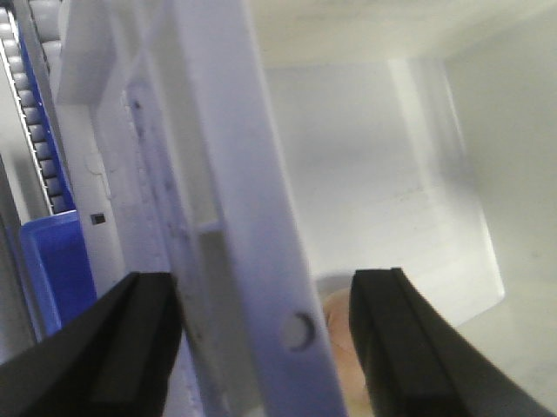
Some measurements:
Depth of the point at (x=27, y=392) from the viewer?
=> Its depth is about 63 millimetres.
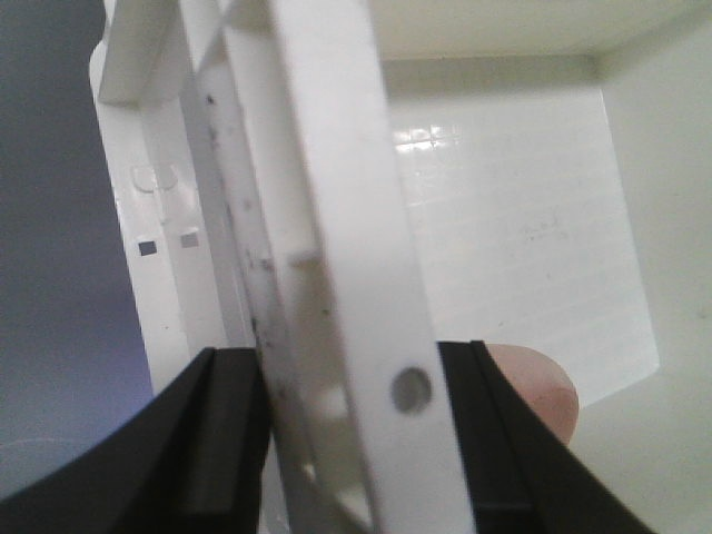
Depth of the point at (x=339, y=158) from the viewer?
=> Its depth is about 70 millimetres.
